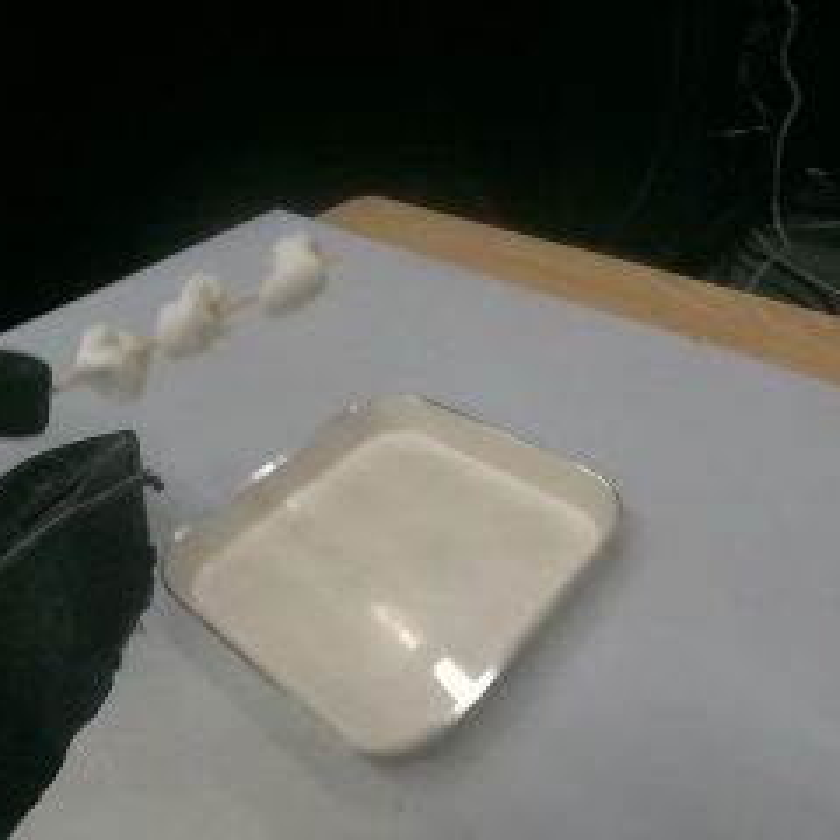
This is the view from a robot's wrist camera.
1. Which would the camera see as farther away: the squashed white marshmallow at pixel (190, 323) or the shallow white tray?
The shallow white tray.
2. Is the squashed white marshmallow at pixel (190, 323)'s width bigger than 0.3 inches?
Yep.
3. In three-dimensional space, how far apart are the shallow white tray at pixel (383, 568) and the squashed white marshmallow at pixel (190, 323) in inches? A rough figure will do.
About 5 inches.
